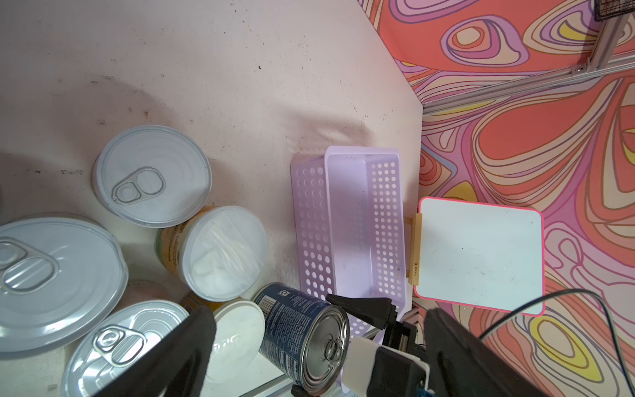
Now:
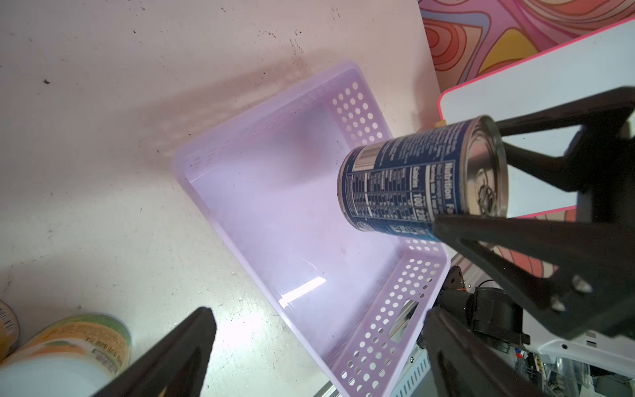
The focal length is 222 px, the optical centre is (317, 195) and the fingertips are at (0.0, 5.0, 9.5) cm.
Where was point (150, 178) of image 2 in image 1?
[276, 149]
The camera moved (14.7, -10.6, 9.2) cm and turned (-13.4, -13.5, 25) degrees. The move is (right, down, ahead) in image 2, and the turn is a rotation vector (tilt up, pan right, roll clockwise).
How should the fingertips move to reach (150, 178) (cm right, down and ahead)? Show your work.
Same point in image 1: (276, 149)
Lens distortion: small
Corrected for the turn = (276, 149) rotated by (13.4, 13.5, -25) degrees = (299, 106)
Shift in x = 299 - 150 = 149 px
Pixels from centre = 299 - 317 = -18 px
Depth = (focal length * move right - pixels from centre * move ahead) / shift = (222 * 14.7 - (-18) * 9.2) / 149 = (3263.4 - (-165.6)) / 149 = 3429 / 149 = 23.0 cm
Right of the camera ~ -17.3 cm
Down from the camera ~ -1.6 cm
From the fingertips = (right, down, depth) - fingertips = (-17.3, -1.6, 23.0) - (0.0, 5.0, 9.5) = (-17.3, -6.6, 13.5) cm
Between the fingers? no
